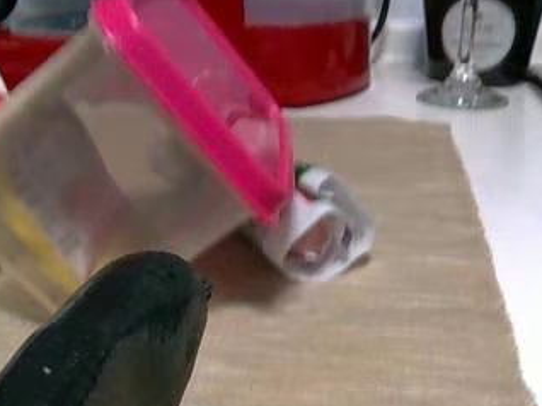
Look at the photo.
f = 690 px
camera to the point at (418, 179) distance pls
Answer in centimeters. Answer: approximately 30 cm
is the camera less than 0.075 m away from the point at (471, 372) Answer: no
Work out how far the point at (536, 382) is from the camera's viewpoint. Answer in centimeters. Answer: approximately 15 cm
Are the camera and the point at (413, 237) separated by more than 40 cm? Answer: no
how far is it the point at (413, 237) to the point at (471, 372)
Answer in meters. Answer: approximately 0.08 m
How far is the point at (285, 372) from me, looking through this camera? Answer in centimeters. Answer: approximately 16 cm
